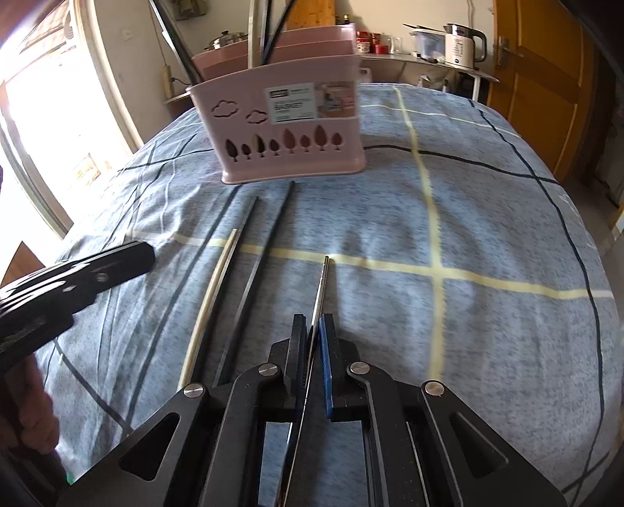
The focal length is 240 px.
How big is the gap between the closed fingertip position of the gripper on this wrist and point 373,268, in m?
0.051

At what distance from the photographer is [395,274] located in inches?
5.39

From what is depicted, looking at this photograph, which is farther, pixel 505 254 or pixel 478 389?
pixel 505 254

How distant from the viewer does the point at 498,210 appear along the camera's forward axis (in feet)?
0.504

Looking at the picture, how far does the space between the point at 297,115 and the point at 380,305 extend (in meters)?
0.157

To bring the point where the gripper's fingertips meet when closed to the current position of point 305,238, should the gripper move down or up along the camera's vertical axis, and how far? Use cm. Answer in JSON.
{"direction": "up", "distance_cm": 5.3}

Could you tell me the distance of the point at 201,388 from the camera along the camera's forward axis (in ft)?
0.213

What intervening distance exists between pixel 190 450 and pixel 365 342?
96 mm

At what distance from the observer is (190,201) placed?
211 millimetres

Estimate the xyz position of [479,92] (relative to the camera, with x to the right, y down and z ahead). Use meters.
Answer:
(0.878, -0.879, 0.765)

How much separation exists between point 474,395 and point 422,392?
2.37 inches

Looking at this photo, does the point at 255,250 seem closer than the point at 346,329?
No

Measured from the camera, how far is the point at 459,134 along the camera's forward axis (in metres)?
0.240

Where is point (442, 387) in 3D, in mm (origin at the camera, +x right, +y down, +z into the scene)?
(44, 42, 64)

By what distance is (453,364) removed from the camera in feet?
0.330

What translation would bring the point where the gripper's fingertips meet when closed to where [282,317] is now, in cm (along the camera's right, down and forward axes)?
(-1.7, -0.5, 0.4)

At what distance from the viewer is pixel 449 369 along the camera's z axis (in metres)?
0.099

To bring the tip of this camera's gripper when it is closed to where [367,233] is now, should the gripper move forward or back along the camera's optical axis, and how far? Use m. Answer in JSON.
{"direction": "forward", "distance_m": 0.030}

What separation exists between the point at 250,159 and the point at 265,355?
17.4 centimetres

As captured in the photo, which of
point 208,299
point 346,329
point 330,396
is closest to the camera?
point 330,396

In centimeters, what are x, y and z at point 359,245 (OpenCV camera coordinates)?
(3.2, -1.1, 15.4)

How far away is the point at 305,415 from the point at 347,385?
4.4 cm

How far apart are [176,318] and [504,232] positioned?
0.248 meters

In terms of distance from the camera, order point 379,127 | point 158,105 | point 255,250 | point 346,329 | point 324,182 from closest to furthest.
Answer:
point 346,329 < point 255,250 < point 324,182 < point 379,127 < point 158,105

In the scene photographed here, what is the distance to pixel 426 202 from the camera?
0.553 feet

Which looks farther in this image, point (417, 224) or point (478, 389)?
point (417, 224)

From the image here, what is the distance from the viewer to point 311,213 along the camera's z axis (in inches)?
7.05
